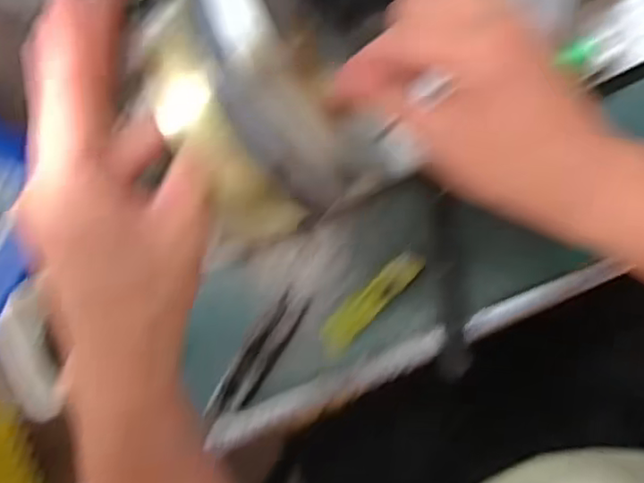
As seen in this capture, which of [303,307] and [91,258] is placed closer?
[91,258]

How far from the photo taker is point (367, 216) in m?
0.442

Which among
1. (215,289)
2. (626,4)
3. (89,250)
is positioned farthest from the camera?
(215,289)

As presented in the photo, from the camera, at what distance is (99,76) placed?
0.901ft

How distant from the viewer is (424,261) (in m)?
0.426

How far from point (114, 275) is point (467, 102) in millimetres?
166

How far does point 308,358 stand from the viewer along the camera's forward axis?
46.0 centimetres

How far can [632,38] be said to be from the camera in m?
0.363

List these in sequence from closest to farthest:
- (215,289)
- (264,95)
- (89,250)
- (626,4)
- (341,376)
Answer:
(264,95) < (89,250) < (626,4) < (341,376) < (215,289)

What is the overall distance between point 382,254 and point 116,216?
20.3 cm

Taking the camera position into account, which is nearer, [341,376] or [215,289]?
[341,376]

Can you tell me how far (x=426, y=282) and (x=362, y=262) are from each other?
47 millimetres

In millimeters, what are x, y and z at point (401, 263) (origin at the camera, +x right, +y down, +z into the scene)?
(54, 14, 427)

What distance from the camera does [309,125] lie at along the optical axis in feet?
0.879

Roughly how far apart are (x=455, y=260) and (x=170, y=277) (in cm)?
20.0

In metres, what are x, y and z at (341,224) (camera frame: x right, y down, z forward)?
(0.015, -0.013, 0.445)

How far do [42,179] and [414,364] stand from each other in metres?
0.259

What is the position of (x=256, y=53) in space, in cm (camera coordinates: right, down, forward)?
(-2.4, -7.1, 24.3)

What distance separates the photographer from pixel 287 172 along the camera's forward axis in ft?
0.880

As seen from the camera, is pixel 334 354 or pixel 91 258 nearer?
pixel 91 258

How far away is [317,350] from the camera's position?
0.458 m

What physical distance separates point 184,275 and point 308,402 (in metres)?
0.191

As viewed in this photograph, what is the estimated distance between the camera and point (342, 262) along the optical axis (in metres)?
0.450
